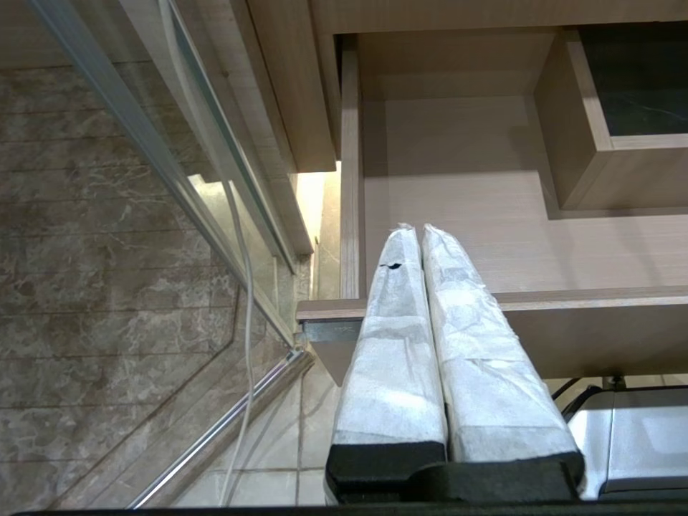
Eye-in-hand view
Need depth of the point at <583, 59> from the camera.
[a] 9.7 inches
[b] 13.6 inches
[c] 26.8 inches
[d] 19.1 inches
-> d
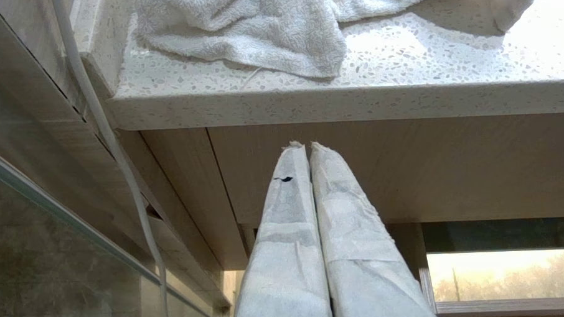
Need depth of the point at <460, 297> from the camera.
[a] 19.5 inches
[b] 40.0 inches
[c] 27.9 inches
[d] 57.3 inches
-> c
